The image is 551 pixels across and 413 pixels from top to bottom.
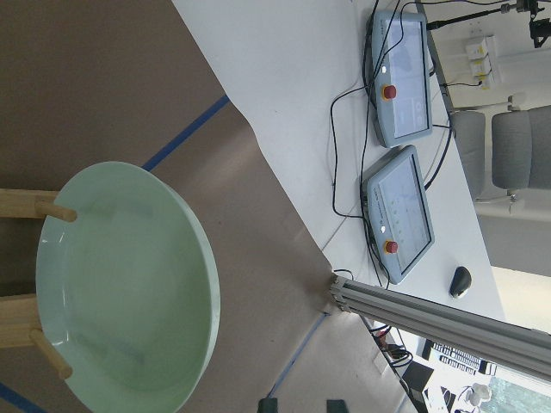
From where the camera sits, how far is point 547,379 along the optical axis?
47.4 cm

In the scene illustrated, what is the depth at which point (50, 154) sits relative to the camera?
0.399m

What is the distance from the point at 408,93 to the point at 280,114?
40.1cm

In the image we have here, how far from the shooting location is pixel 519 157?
211.4cm

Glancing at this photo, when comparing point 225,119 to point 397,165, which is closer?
point 225,119

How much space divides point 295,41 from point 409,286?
2.399 feet

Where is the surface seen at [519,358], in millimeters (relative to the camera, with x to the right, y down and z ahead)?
(304, 187, 495)

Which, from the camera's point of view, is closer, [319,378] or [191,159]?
[191,159]

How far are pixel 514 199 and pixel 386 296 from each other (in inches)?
74.77

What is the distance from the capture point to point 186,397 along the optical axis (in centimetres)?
25.6

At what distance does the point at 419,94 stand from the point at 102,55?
80.6 centimetres

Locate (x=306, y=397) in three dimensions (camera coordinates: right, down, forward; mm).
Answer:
(53, 330, 696)

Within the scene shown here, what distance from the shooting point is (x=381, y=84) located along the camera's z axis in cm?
88.9

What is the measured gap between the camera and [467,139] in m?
2.062

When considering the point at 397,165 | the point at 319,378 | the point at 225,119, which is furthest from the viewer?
the point at 397,165

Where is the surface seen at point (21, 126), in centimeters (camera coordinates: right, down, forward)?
(-24.2, -7.9, 38.0)

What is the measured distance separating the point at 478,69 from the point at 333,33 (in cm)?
188.7

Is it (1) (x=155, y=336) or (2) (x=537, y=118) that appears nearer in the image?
(1) (x=155, y=336)

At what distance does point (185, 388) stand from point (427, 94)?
3.200 ft

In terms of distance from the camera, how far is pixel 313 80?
2.586ft

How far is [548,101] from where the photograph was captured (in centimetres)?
226.9

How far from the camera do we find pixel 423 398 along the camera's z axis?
108.8cm

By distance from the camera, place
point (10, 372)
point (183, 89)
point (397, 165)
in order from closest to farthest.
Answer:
1. point (10, 372)
2. point (183, 89)
3. point (397, 165)
